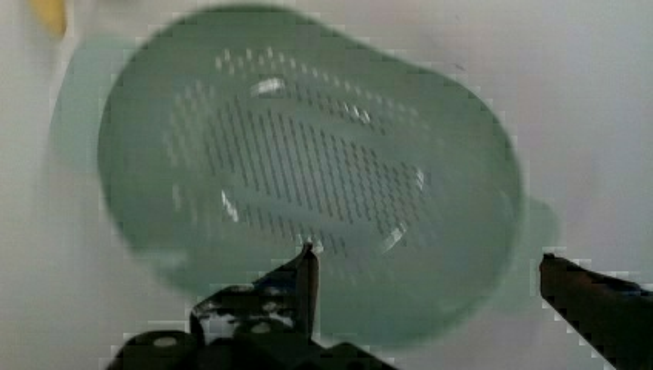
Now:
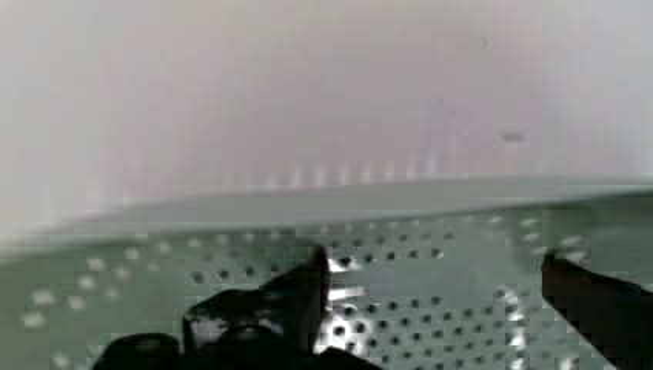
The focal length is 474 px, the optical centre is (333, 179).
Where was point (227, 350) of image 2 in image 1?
on the gripper
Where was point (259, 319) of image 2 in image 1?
on the gripper
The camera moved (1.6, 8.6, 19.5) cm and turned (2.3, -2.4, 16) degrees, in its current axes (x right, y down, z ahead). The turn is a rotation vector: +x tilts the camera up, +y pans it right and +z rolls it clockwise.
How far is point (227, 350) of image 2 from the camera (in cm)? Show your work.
Same point in image 1: it moves with the camera, so can't triangulate
Estimated depth ≈ 10.1 cm
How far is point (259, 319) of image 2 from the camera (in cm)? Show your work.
Same point in image 1: it moves with the camera, so can't triangulate
Estimated depth ≈ 10.6 cm
